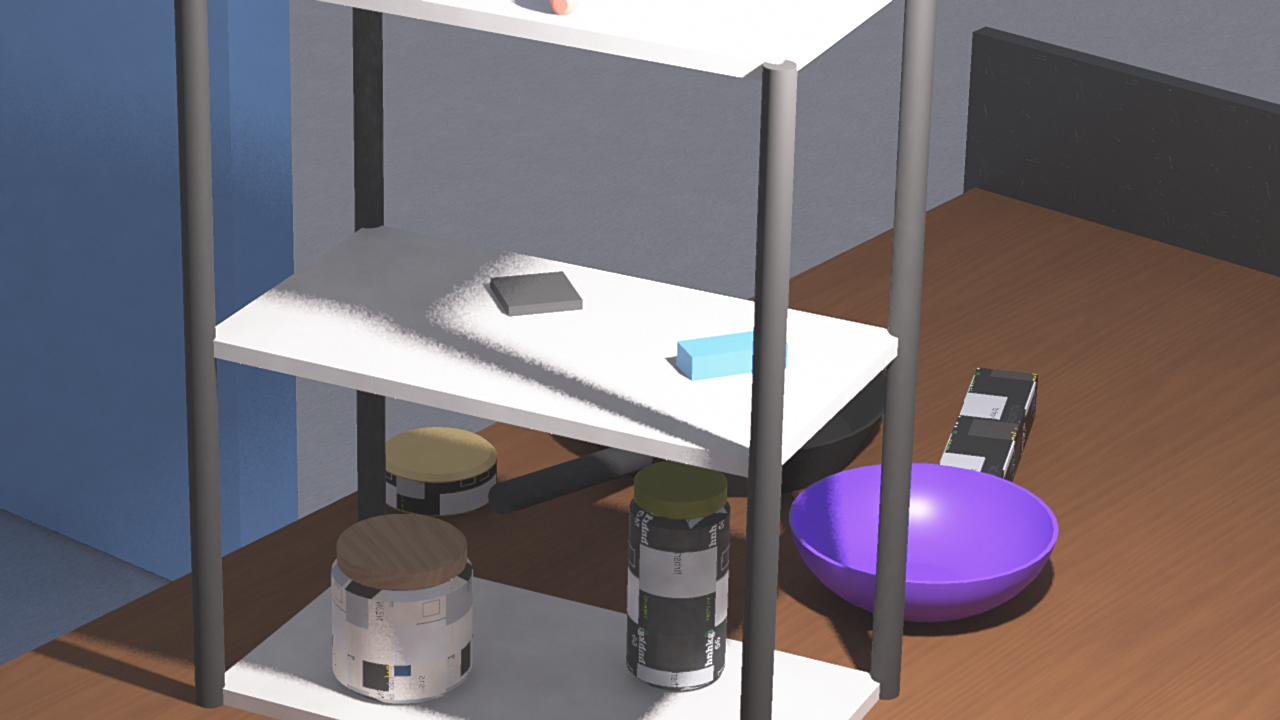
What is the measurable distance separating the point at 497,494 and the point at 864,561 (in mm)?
260

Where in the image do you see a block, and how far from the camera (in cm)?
(717, 356), 231.6 cm

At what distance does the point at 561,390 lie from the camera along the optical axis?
7.551 ft

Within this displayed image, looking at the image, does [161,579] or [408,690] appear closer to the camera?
[408,690]

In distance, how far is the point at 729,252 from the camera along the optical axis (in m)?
5.073

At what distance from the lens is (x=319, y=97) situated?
5.575 m

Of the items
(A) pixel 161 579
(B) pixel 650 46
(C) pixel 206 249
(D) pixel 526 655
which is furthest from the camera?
(A) pixel 161 579

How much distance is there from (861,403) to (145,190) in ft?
4.456

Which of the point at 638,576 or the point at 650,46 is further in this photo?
the point at 638,576

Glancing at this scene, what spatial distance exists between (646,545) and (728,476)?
1.020 feet

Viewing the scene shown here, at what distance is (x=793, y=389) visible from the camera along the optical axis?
2310mm

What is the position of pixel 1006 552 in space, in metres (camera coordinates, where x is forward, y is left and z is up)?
(2.640, -0.251, -0.132)

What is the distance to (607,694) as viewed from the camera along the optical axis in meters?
2.461

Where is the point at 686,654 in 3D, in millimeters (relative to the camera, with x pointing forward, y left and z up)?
(2450, -30, -187)

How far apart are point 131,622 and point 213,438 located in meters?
0.230

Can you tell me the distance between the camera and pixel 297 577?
2624 millimetres

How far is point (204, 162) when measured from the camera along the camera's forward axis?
2.308 meters

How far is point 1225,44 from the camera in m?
5.866
